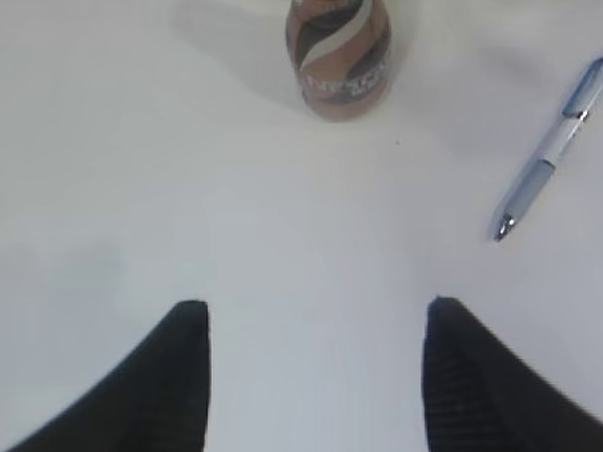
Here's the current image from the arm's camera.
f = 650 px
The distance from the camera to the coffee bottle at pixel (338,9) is 299 millimetres.
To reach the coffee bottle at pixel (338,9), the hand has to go right.
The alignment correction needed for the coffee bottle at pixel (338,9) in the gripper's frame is 12 millimetres right and 36 millimetres up.
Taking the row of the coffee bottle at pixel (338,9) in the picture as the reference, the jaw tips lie below it.
